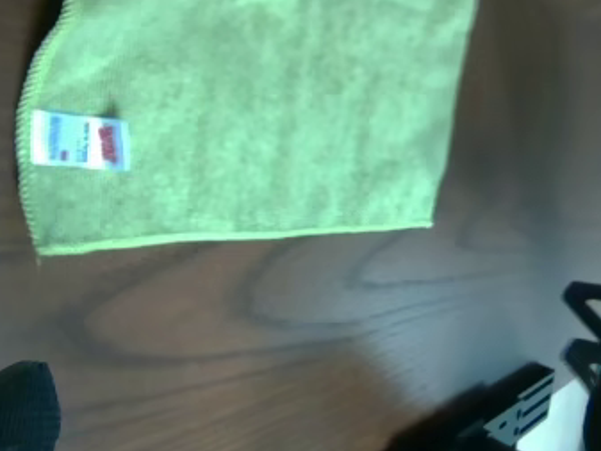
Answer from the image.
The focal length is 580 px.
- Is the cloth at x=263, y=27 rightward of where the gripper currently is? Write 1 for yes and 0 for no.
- 0
